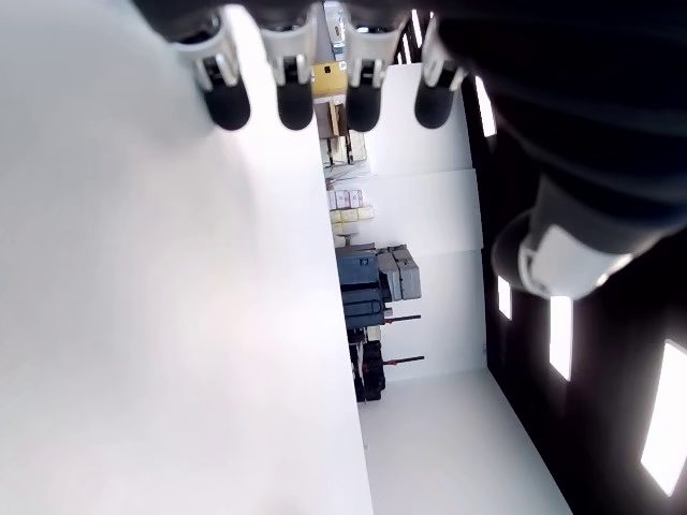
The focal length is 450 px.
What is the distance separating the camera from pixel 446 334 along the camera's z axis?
15.840ft

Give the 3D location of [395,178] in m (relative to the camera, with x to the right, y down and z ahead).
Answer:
(0.551, -0.908, 4.566)

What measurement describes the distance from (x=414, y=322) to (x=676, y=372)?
3177 millimetres

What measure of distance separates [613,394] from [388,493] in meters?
2.040

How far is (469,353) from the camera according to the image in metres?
4.845

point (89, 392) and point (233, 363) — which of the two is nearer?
point (89, 392)

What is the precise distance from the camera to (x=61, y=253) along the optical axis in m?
0.060

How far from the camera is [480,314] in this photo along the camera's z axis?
466.6cm

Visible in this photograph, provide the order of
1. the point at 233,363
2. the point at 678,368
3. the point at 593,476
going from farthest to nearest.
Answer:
the point at 593,476 → the point at 678,368 → the point at 233,363

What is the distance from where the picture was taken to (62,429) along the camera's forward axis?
0.054 metres

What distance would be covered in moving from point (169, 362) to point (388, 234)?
4.689 metres

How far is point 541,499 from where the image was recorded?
2.971m

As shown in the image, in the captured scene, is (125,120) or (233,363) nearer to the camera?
(125,120)

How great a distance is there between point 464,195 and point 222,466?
15.017ft

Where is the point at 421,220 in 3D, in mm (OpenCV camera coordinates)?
(822, -478, 4615)

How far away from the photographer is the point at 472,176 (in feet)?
14.300

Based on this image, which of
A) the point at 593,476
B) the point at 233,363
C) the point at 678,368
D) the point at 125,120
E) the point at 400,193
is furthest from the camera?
the point at 400,193

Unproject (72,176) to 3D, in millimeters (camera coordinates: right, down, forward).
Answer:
(-46, -15, 64)

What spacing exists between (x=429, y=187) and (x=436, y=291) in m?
1.096

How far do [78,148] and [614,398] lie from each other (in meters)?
3.178

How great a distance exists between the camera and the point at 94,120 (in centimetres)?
7.0

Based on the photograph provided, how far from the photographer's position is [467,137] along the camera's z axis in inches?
167.46

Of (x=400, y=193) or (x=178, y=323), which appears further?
(x=400, y=193)
